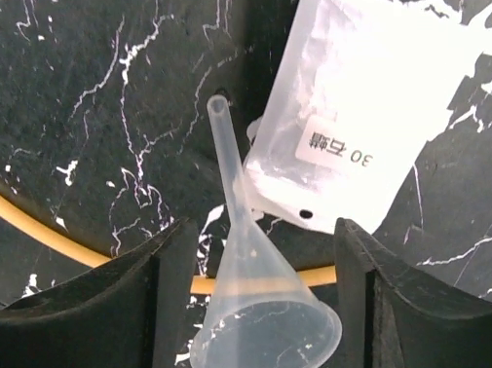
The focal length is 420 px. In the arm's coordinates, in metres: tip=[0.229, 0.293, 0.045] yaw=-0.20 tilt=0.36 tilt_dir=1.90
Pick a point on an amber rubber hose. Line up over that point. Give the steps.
Amber rubber hose: pixel (317, 276)
Where the gripper would land: (277, 184)
Offset right in the image: about 0.018 m
Offset up in the image: about -0.050 m
Image right, in the arm's axes = (cos(yaw), sin(yaw)) = (cos(-0.20), sin(-0.20)) = (0.980, -0.199)
Image up, in the arm's axes = (-sin(yaw), cos(yaw)) = (0.199, 0.980)
Move = offset right * image right + offset up * image up = 0.018 * (0.980, -0.199) + (-0.050) * (0.199, 0.980) = (0.008, -0.053) m
Goal = tip + move = (0.229, 0.293) + (0.008, -0.053) = (0.237, 0.240) m
Distance to move = sqrt(0.008^2 + (-0.053)^2) = 0.054 m
Lined up before the move (within 0.02 m)? 0.054 >= 0.02, so no
